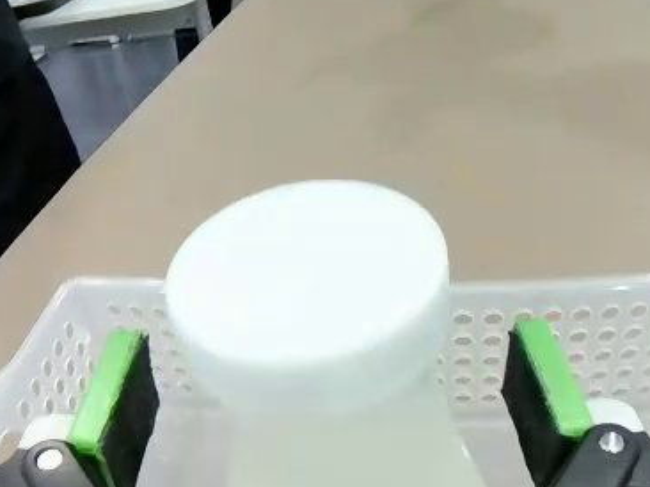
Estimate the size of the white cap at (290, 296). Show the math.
Real size ≈ 5.0 cm
Opposite edges: (167, 296), (446, 296)
Apparent size = 446 - 167 = 279 px
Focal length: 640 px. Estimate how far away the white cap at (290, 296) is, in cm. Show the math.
Distance from the camera = focal length · real size / apparent size = 640 · 5.0 / 279 = 11.5 cm
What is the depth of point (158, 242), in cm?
41.7
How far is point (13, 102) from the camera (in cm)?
100.0
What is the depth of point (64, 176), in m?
1.12
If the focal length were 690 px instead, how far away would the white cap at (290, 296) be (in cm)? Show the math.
Distance from the camera = focal length · real size / apparent size = 690 · 5.0 / 279 = 12.4 cm
